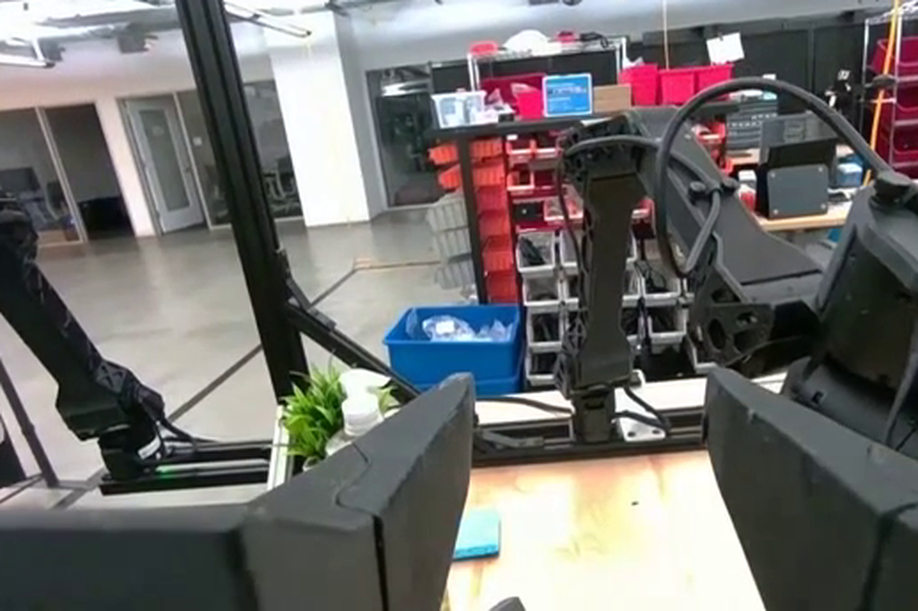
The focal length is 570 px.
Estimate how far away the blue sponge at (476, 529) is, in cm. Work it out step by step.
Actual size ~ 4.8 cm
Edge pixels: (476, 510), (476, 556)
Size in the image = 556 - 510 = 46 px
Distance from the camera = focal length * actual size / size in the image = 570 * 4.8 / 46 = 59.5 cm
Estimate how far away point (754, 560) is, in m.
0.086
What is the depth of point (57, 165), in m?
5.054
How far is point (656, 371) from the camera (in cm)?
246.1
